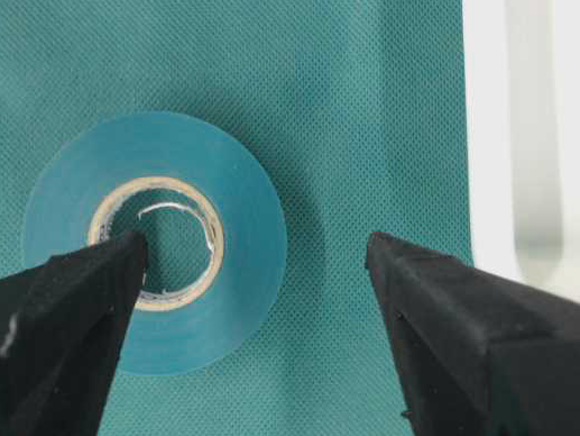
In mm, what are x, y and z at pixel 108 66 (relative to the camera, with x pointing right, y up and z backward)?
(-54, 45, -216)

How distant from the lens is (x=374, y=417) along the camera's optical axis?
0.222m

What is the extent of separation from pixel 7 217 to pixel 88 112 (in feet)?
0.128

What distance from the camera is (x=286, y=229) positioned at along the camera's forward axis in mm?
221

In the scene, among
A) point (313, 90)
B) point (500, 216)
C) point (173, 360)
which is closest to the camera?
point (500, 216)

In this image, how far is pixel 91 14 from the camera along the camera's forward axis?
216 mm

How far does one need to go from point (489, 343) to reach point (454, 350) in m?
0.015

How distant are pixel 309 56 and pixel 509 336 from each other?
144 millimetres

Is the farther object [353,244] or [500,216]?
[353,244]

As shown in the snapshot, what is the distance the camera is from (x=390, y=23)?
22.2 centimetres

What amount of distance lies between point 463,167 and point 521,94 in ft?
0.092

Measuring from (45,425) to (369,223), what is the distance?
127mm

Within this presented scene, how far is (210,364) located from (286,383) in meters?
0.024

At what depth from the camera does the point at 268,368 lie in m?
0.219

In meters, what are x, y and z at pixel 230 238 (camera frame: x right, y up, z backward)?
(-0.016, -0.006, -0.202)

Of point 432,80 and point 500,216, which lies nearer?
point 500,216

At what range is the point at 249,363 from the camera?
8.63 inches

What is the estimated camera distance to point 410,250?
0.136 m

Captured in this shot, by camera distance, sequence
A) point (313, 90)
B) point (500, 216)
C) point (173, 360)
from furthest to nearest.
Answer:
point (313, 90), point (173, 360), point (500, 216)

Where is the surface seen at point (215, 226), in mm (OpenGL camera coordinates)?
(-20, -2, -201)

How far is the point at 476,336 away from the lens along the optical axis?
0.099 meters

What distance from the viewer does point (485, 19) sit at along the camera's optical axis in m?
0.178
